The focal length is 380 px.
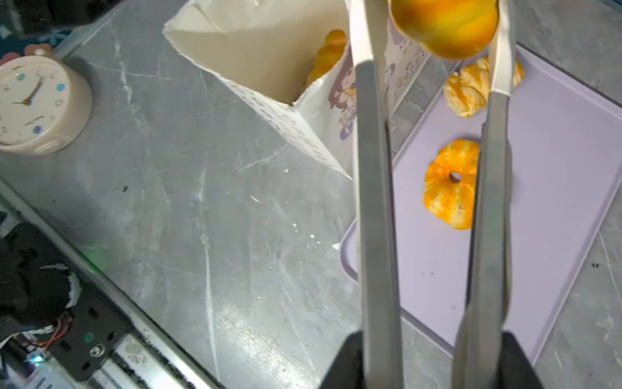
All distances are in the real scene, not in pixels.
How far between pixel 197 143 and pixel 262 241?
0.16 metres

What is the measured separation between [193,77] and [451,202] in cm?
41.0

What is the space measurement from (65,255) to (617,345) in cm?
69.2

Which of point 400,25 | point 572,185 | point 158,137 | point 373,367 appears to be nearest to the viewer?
point 373,367

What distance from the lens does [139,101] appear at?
62.8 cm

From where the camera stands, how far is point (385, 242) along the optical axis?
0.09 metres

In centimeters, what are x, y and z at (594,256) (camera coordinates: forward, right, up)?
(42.6, 35.7, -8.0)

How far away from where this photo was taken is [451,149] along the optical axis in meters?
0.47

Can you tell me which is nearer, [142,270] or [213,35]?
[213,35]

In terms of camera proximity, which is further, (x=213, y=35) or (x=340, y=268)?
(x=340, y=268)

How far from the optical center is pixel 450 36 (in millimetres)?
130

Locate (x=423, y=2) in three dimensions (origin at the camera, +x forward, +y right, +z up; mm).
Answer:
(126, 39, 65)

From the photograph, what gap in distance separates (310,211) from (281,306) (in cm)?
11.2

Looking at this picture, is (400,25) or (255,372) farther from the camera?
(255,372)

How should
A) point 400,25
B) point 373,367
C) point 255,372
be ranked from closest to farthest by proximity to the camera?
point 373,367
point 400,25
point 255,372

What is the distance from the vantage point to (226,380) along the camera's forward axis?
532 mm

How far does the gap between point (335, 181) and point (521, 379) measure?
463 millimetres

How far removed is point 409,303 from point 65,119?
501 millimetres

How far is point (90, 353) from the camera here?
0.57 metres

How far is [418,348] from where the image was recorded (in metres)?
0.47

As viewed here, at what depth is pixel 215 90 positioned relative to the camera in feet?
1.97

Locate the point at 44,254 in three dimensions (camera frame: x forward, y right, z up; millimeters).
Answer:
(606, -309, -60)

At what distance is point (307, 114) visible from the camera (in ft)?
0.98
